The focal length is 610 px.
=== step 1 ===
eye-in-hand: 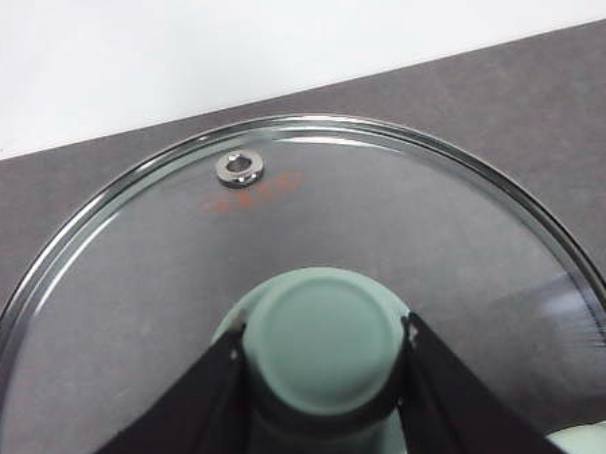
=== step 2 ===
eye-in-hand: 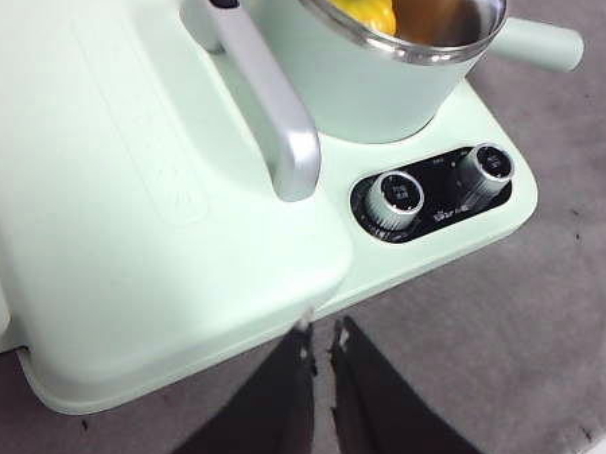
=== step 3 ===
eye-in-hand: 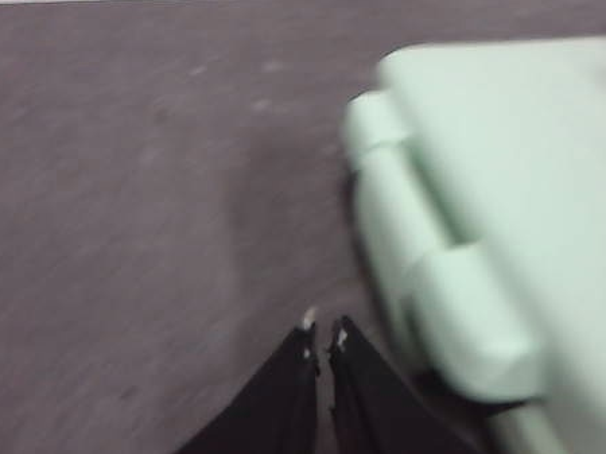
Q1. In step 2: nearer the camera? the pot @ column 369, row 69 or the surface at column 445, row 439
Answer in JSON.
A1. {"answer": "surface at column 445, row 439"}

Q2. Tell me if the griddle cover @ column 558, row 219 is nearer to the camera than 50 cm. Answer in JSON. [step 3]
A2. {"answer": true}

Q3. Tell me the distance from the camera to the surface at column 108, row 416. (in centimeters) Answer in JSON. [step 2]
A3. {"answer_cm": 34.1}

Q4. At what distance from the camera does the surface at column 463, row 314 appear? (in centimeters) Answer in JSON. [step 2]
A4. {"answer_cm": 43.6}

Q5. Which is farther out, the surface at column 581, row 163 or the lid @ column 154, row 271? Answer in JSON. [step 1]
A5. {"answer": "surface at column 581, row 163"}

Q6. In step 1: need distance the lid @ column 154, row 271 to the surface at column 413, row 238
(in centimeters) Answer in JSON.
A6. {"answer_cm": 7.4}

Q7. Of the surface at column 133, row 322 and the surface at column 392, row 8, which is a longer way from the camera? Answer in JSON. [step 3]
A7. {"answer": "surface at column 392, row 8"}

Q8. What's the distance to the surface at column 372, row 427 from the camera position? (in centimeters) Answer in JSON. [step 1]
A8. {"answer_cm": 10.9}

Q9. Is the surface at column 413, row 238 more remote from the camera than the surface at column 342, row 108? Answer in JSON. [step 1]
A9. {"answer": false}

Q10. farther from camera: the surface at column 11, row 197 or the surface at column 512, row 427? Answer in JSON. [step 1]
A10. {"answer": "surface at column 11, row 197"}

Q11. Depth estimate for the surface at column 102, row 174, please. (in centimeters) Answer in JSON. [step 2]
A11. {"answer_cm": 30.9}

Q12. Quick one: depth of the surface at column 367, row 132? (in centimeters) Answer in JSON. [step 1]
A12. {"answer_cm": 17.5}

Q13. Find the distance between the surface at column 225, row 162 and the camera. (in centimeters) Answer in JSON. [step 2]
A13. {"answer_cm": 33.2}

